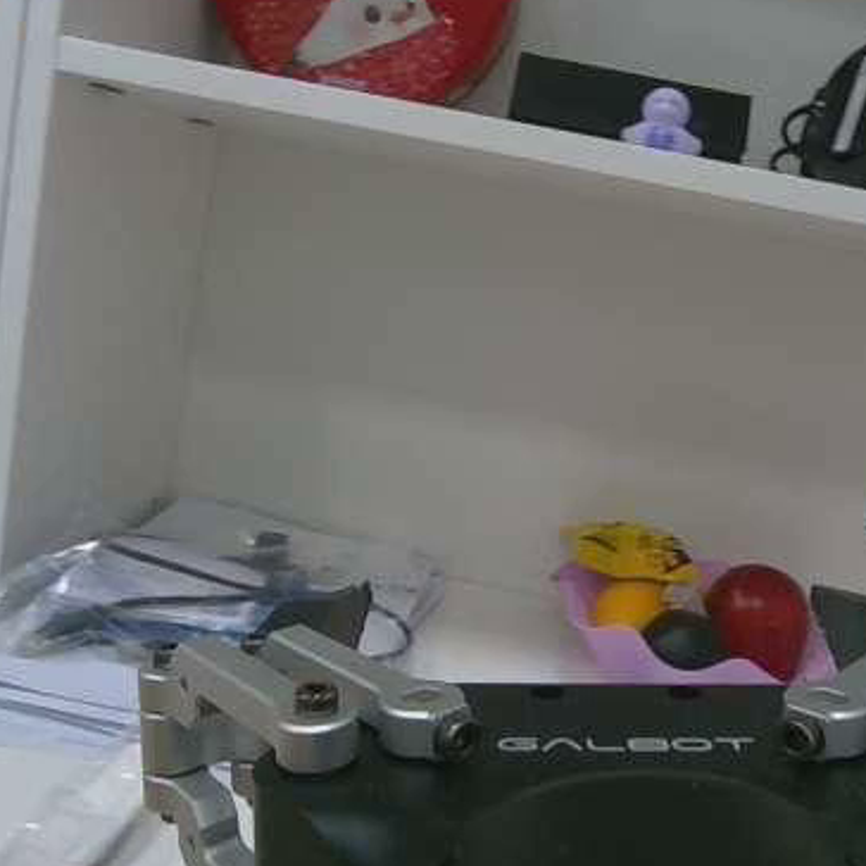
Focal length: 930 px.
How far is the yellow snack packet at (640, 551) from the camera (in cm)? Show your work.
Real size ≈ 8.5 cm
Opposite edges: (573, 547), (687, 554)
Size in pixels = √((687 - 573)² + (554 - 547)²) = 114 px
Distance = focal length × real size / size in pixels = 930 × 8.5 / 114 = 69.3 cm
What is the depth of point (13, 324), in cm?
52.3
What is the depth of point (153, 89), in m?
0.509
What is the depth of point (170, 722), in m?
0.158
